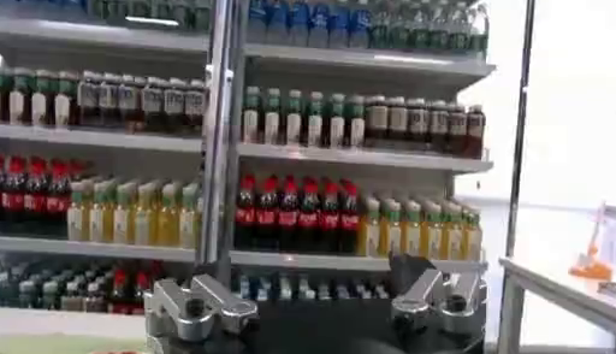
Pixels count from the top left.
Input: Checking: how far is the spot at pixel (96, 180) from my camera right now? (in m) Use a full sentence.
Output: In camera coordinates, the spot at pixel (96, 180) has a depth of 1.40 meters.
Input: The spot at pixel (448, 181) or the spot at pixel (422, 206), which one's closer? Use a full sentence.
Output: The spot at pixel (422, 206) and the spot at pixel (448, 181) differ in depth, and the closer of them is the spot at pixel (422, 206).
Input: What distance separates the spot at pixel (348, 276) from the camera? (in m) Use a full sentence.
Output: The photo places the spot at pixel (348, 276) at a depth of 1.58 meters.
Input: The spot at pixel (612, 143) vs the spot at pixel (189, 180), which is nearer the lens? Use a full sentence.
Output: Comparing the spot at pixel (612, 143) and the spot at pixel (189, 180), the smaller distance from the camera belongs to the spot at pixel (189, 180).
